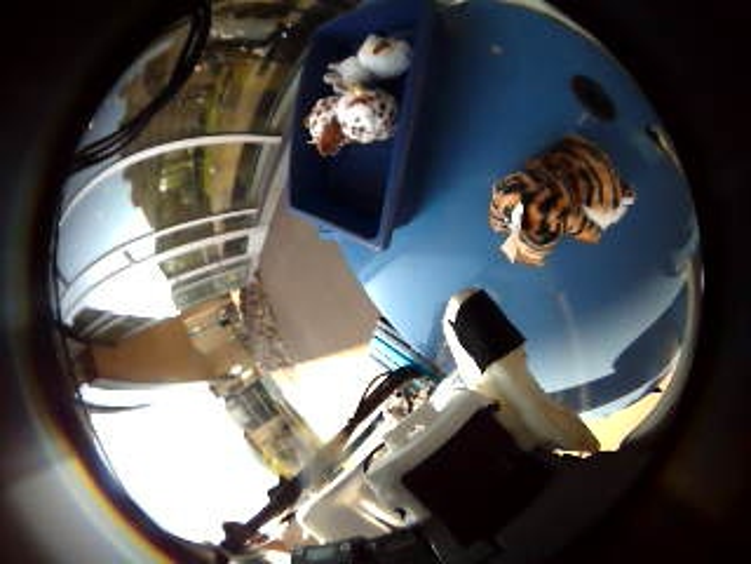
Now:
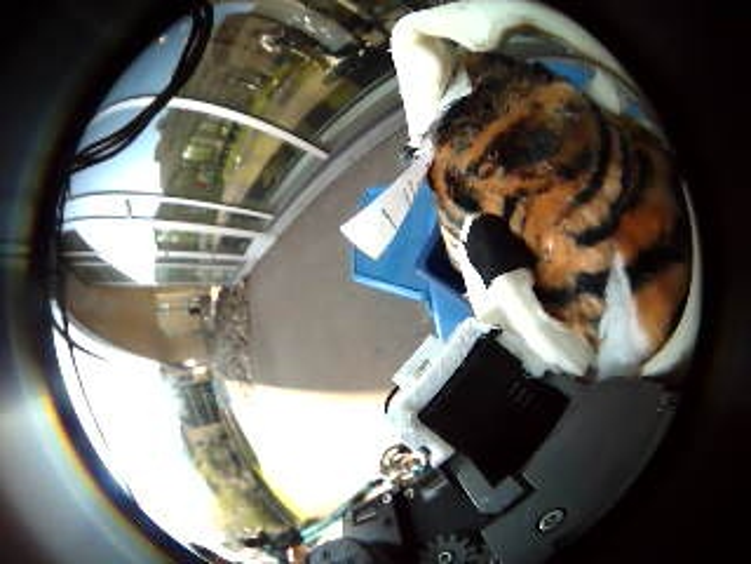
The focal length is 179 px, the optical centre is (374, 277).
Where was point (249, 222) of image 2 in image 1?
[241, 221]
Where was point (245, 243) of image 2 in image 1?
[244, 241]
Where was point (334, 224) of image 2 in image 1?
hidden
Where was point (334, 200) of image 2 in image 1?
hidden
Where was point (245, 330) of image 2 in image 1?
[271, 320]
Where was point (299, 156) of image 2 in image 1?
[259, 149]
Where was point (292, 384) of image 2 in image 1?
[322, 352]
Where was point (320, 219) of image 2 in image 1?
hidden
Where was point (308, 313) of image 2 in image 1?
[314, 283]
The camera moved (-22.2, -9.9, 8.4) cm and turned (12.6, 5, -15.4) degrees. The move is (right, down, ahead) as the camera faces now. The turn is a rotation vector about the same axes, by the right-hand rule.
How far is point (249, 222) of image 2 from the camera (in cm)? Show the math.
Same point in image 1: (241, 221)
Lens distortion: too large to triangulate
Depth ≈ 200.4 cm
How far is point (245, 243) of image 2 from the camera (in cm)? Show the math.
Same point in image 1: (244, 241)
Lens distortion: too large to triangulate
Depth ≈ 240.2 cm
